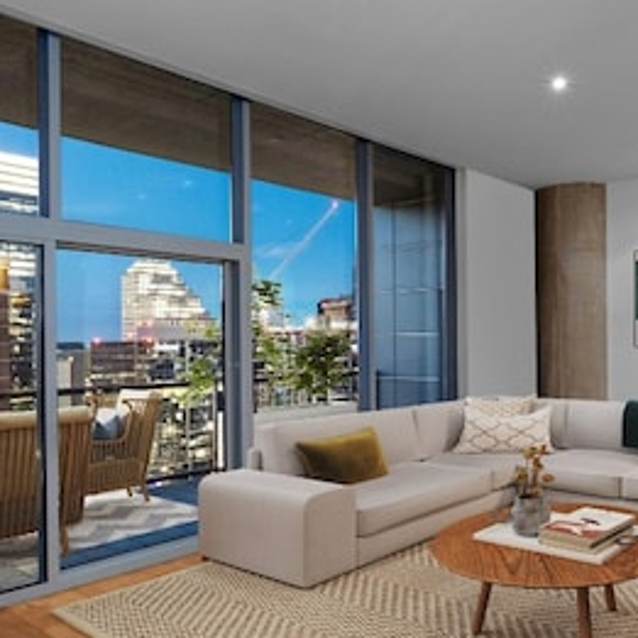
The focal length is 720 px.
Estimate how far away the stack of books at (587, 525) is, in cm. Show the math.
Edge pixels: (545, 523), (630, 529)
Real size ~ 34.4 cm
Size in the image = sqrt((630 - 545)**2 + (529 - 523)**2) = 85 px
Depth = focal length * real size / size in the image = 720 * 34.4 / 85 = 291.4 cm
